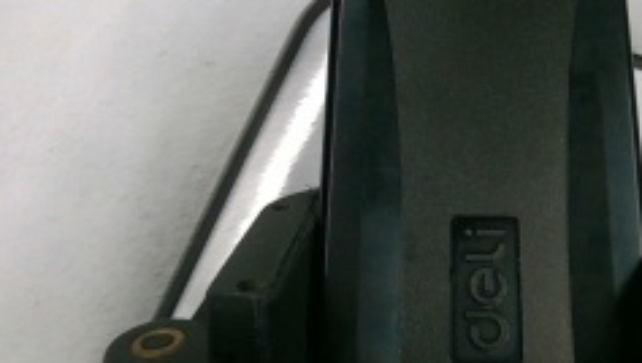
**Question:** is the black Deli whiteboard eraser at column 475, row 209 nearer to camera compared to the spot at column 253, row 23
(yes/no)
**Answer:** yes

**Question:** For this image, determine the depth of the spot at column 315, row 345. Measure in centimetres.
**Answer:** 7.7cm

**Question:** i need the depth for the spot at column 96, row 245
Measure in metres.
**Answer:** 0.137m

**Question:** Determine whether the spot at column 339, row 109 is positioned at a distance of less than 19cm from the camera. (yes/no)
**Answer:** yes

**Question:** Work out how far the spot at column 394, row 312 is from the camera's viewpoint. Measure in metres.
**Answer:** 0.075m

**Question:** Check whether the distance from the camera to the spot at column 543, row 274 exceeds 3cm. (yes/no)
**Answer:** yes

